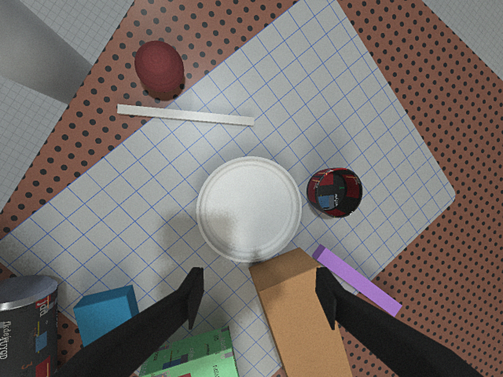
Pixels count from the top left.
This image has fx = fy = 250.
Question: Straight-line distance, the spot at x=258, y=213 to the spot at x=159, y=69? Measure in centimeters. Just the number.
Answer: 19.1

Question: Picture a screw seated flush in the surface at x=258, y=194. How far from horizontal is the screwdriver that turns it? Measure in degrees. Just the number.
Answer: 90

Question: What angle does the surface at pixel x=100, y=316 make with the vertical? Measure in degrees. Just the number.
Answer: 90

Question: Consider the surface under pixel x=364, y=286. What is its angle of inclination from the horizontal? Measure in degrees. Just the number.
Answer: 0

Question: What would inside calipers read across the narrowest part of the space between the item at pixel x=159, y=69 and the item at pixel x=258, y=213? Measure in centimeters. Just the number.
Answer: 9.5

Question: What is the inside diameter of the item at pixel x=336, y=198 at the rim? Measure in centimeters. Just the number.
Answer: 5.8

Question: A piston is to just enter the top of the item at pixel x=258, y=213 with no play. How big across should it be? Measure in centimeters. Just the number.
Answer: 12.5

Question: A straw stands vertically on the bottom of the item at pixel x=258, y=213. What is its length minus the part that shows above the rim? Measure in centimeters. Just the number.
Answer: 0.9

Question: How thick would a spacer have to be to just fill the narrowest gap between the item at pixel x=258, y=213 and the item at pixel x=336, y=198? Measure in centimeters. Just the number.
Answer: 1.1

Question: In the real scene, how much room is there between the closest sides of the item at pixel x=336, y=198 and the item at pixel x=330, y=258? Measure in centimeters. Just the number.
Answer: 4.4

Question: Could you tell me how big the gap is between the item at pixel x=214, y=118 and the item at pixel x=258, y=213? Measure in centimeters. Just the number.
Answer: 3.8

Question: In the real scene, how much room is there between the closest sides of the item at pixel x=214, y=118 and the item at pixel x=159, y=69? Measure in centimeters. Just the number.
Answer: 1.8

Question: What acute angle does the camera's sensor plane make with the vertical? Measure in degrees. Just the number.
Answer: 77

